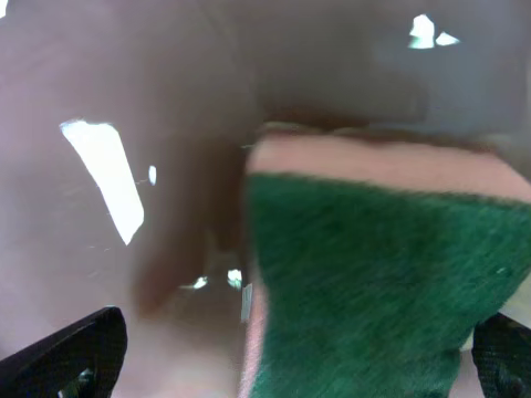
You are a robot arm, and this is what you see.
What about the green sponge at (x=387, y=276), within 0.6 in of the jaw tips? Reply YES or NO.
NO
